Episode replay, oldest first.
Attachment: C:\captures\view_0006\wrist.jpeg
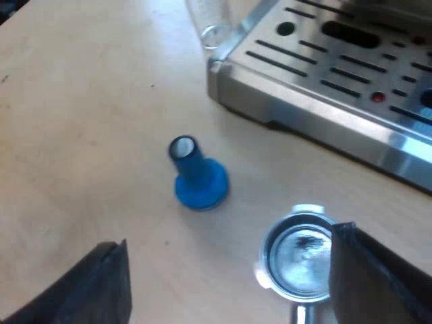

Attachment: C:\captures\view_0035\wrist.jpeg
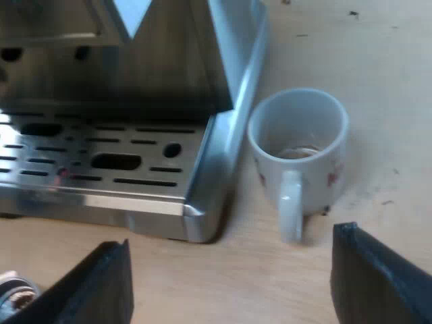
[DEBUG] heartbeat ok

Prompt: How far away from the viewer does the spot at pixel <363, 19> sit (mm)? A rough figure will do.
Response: The z-distance from the camera to the spot at pixel <363, 19> is 533 millimeters.

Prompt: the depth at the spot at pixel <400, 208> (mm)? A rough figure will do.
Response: The estimated depth of the spot at pixel <400, 208> from the camera is 383 millimeters.

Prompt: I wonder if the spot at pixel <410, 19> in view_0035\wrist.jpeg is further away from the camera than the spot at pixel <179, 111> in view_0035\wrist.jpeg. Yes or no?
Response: Yes

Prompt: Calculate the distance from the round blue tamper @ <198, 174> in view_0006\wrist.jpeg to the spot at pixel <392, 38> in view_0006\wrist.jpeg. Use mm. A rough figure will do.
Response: The estimated distance from the spot at pixel <392, 38> in view_0006\wrist.jpeg to the round blue tamper @ <198, 174> in view_0006\wrist.jpeg is 202 millimeters.

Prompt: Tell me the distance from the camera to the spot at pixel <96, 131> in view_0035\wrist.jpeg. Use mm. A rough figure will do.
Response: The estimated depth of the spot at pixel <96, 131> in view_0035\wrist.jpeg from the camera is 443 millimeters.

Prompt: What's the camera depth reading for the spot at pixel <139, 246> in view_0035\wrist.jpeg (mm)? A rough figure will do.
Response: The spot at pixel <139, 246> in view_0035\wrist.jpeg has a depth from the camera of 419 millimeters.

